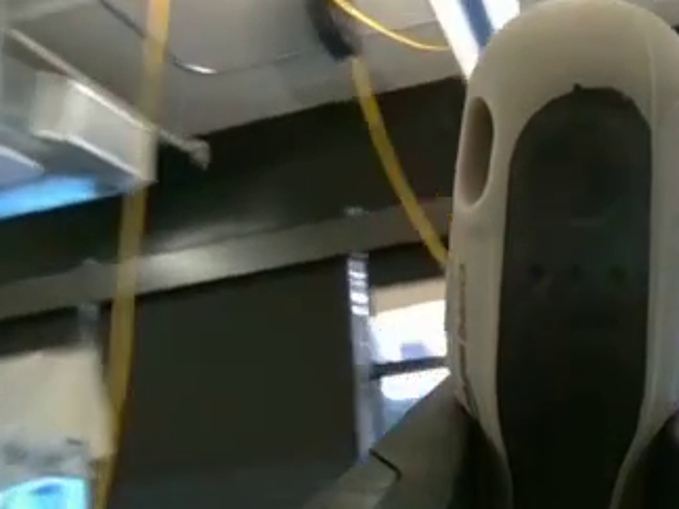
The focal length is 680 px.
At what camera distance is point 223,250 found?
11.394 ft

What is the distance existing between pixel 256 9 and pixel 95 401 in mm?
2005

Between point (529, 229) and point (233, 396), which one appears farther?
point (233, 396)

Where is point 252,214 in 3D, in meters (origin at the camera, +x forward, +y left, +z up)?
(3.466, 0.400, 0.190)

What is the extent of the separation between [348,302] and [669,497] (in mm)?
3120

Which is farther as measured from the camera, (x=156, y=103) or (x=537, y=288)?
(x=156, y=103)

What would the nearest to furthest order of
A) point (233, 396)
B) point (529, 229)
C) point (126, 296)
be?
point (529, 229) → point (233, 396) → point (126, 296)

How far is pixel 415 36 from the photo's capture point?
299.1 centimetres

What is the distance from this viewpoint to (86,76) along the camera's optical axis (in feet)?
10.65

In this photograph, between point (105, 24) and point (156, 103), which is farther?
point (156, 103)

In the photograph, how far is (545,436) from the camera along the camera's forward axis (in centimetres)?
7.6

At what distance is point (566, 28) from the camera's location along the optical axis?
0.231 ft

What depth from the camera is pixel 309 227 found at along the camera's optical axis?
10.926 ft

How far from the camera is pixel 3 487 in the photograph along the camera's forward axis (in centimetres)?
358.8

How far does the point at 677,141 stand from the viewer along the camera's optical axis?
0.222ft

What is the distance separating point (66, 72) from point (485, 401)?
11.041 ft

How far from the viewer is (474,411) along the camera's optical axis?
0.08 meters

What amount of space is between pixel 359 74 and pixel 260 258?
0.99 meters

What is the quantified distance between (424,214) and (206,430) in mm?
1409

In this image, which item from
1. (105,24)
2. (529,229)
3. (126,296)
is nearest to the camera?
(529,229)

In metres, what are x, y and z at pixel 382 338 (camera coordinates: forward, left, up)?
(3.106, -0.206, -0.383)

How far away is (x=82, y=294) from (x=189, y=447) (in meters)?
0.98

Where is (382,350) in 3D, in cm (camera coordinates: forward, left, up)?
(309.0, -20.5, -43.8)
